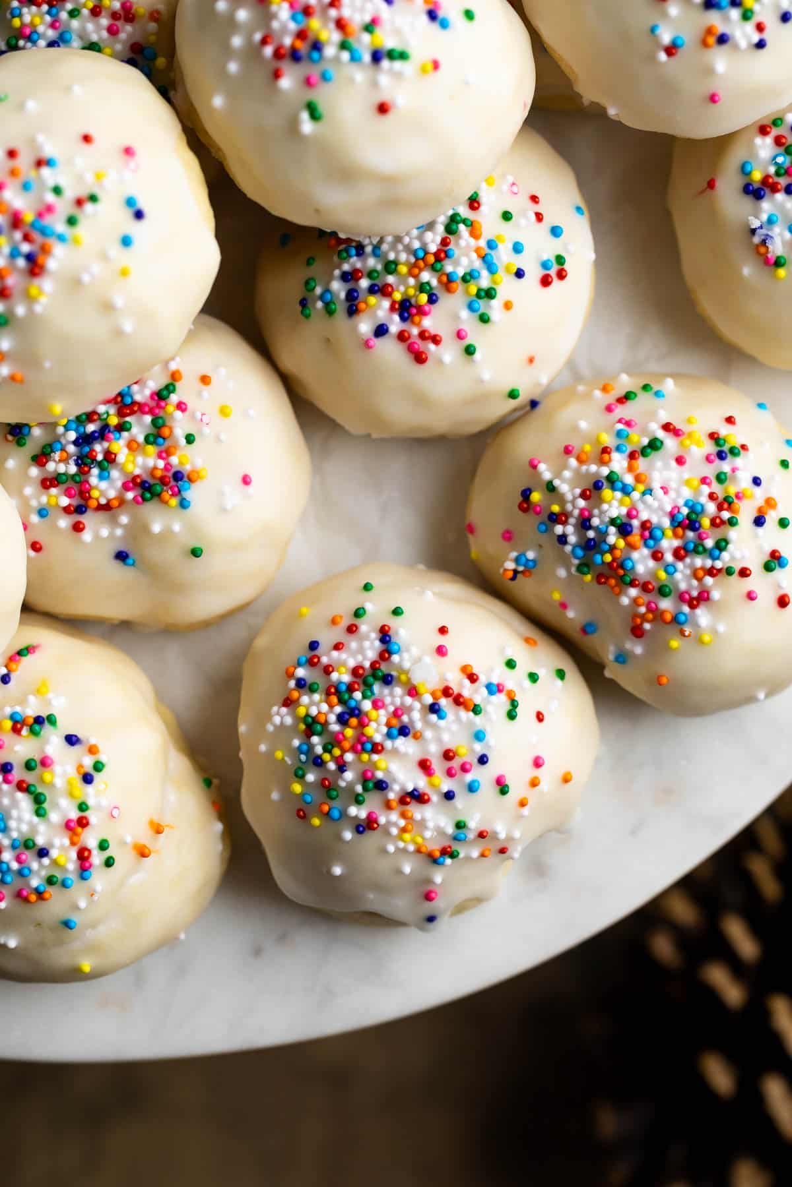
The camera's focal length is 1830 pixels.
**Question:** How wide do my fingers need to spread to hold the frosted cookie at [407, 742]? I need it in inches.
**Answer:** The frosted cookie at [407, 742]: about 2 inches.

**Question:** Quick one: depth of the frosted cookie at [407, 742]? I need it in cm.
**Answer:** Its depth is about 23 centimeters.

